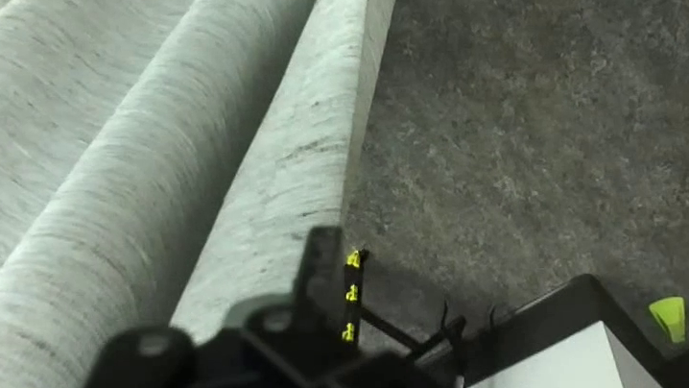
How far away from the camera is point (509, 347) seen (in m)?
1.817

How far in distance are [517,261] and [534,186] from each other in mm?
237

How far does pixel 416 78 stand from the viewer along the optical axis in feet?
4.848

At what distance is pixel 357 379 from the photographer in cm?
9.5

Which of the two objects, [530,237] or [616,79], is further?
[530,237]

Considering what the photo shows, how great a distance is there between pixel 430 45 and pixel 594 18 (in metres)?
0.332

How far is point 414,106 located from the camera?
1522 millimetres

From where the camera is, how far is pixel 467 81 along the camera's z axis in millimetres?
1472

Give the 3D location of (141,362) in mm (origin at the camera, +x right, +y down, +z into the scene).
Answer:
(-29, 25, 107)

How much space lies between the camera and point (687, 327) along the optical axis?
72.95 inches

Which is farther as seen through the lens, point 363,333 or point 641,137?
point 363,333

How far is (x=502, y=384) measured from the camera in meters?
1.768

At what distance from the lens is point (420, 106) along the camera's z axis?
152.0 cm

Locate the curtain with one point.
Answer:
(160, 110)

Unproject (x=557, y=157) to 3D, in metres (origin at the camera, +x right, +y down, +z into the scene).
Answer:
(0.484, -0.082, 1.571)

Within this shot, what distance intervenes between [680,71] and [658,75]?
44 millimetres

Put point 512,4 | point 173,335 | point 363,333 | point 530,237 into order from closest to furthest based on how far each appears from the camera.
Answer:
point 173,335, point 512,4, point 530,237, point 363,333

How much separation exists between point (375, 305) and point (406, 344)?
0.486ft
